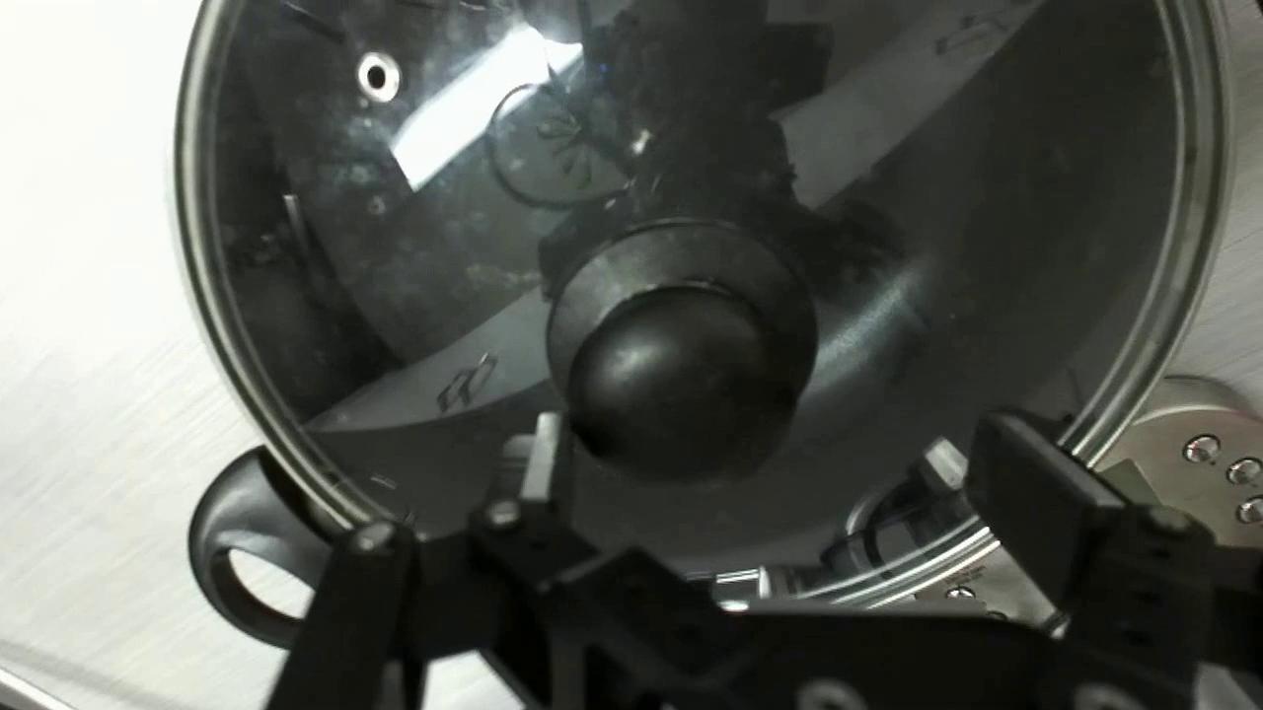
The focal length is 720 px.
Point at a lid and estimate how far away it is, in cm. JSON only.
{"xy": [691, 267], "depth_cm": 15.5}
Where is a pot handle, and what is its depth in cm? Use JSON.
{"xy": [248, 519], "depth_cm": 19.9}
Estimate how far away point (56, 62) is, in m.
0.269
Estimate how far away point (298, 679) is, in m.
0.082
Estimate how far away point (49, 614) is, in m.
0.435
